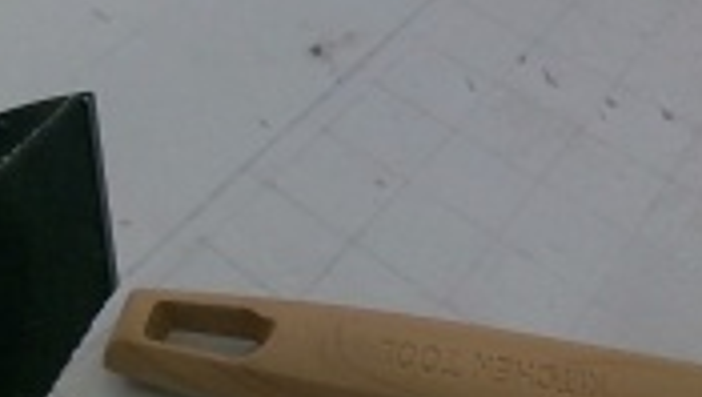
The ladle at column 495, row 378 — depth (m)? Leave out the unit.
0.149

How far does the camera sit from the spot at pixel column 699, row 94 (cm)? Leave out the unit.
21.5

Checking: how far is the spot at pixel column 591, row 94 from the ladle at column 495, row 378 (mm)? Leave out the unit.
93

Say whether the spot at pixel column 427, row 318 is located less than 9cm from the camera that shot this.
no

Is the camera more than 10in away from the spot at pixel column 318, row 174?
no

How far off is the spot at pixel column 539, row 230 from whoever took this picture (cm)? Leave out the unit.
18.9

